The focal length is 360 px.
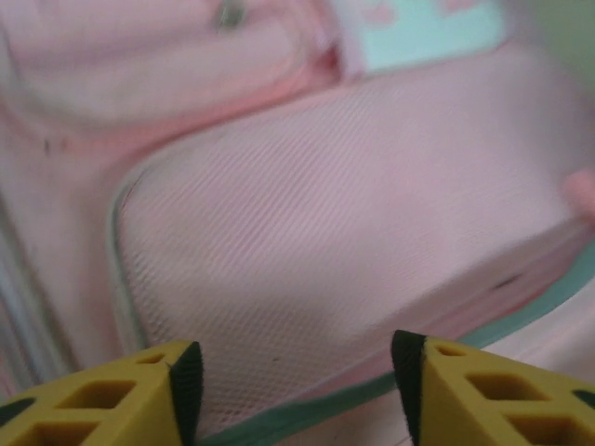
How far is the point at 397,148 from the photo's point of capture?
0.488 feet

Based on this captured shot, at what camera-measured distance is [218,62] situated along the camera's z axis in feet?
0.464

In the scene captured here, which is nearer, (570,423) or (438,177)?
(570,423)

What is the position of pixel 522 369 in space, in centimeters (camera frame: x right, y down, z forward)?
(4.5, 2.9, 7.0)

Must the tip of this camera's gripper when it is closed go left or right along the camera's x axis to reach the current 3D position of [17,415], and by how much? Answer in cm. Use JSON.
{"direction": "left", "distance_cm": 4.7}

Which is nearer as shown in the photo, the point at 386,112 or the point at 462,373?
the point at 462,373

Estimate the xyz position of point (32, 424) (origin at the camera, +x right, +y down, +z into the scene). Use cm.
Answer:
(-4.2, 3.3, 5.8)

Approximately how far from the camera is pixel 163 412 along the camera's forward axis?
0.068 meters

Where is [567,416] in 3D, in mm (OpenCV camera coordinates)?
(43, 31, 56)

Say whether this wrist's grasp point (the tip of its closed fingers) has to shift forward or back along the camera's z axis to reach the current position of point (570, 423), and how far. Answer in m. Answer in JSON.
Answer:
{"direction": "back", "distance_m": 0.038}

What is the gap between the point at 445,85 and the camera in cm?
16.2

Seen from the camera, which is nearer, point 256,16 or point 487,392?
point 487,392

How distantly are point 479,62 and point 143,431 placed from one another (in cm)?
19.2

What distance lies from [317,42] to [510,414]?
0.144 meters

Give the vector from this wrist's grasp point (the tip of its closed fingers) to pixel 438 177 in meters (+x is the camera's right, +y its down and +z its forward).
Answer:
(0.059, -0.052, 0.055)

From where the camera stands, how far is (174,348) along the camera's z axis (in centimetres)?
8.4

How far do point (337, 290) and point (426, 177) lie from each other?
0.201 ft

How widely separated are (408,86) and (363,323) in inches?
4.08

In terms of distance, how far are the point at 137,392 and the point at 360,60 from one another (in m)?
0.140

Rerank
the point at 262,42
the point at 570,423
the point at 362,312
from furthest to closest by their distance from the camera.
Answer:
the point at 262,42, the point at 362,312, the point at 570,423

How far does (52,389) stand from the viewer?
0.068 m

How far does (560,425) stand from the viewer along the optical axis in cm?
5.7

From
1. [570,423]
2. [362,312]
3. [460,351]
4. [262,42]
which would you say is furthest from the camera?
[262,42]

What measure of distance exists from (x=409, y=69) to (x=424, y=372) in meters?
0.134

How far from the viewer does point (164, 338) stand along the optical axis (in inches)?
4.29

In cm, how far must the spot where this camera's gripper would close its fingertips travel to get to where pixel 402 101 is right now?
11.5

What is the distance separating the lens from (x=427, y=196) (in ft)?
0.477
